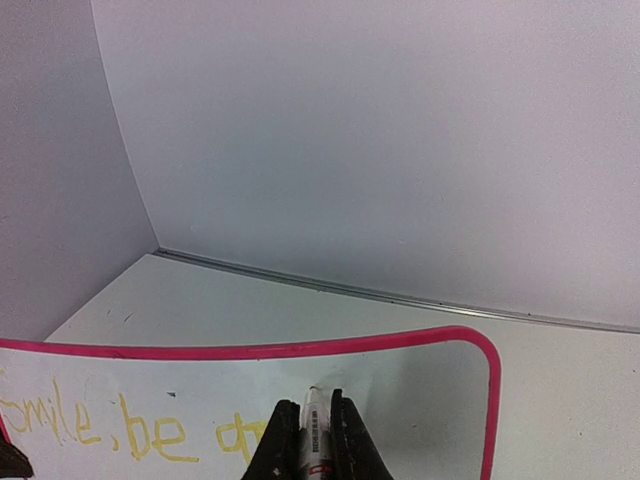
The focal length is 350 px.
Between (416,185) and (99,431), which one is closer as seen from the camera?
(99,431)

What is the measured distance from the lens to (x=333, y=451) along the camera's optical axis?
0.222 ft

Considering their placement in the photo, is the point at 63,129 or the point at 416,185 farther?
the point at 63,129

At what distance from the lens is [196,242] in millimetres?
763

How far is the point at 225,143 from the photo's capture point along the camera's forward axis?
22.62 inches

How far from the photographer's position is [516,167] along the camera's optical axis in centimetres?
38.1

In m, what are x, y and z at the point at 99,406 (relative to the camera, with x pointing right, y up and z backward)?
(-0.131, -0.101, -0.168)

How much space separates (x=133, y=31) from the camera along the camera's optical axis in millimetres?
528

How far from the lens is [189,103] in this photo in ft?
1.845

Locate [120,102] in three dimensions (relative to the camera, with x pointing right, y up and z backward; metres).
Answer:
(-0.426, 0.308, -0.645)

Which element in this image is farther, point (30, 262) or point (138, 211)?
point (138, 211)

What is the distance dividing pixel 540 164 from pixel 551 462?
0.351 meters

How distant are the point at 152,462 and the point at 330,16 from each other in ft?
1.615

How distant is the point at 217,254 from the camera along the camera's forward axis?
749mm

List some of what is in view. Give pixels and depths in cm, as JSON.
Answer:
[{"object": "white marker", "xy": [317, 435], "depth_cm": 7.3}]

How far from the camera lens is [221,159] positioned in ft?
1.955

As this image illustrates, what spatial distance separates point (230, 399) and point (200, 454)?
0.043 m

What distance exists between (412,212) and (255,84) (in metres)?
0.305
